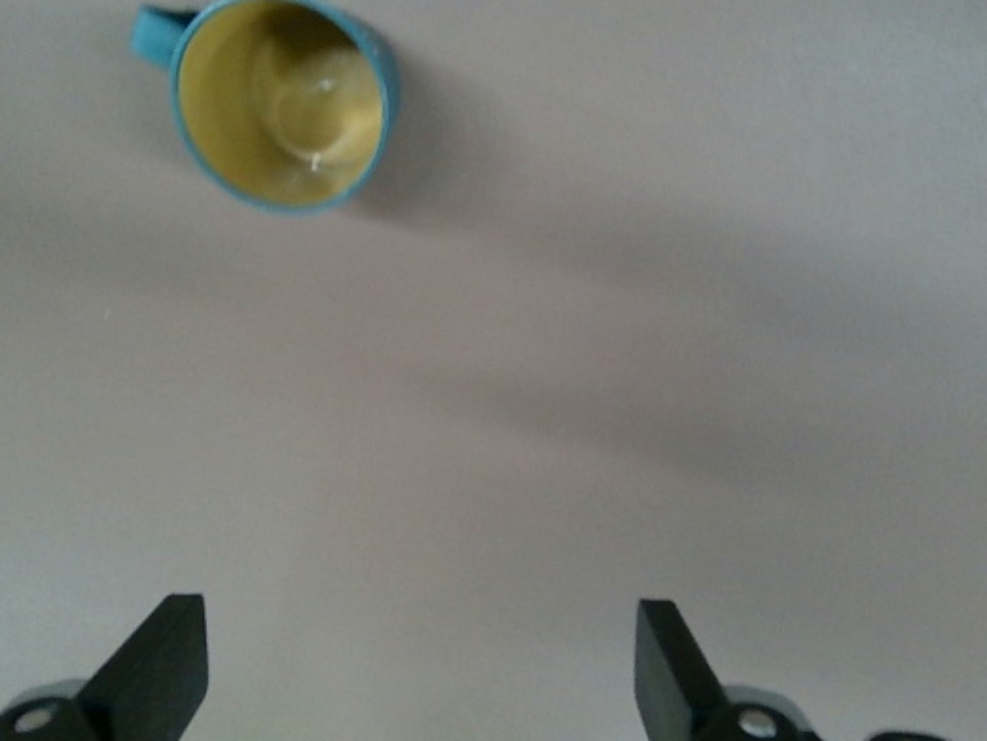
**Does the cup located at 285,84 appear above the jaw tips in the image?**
Yes

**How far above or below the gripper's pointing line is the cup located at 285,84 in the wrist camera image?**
0.166 m up

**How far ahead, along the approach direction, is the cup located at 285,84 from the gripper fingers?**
0.219 m

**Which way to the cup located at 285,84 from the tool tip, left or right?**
Left

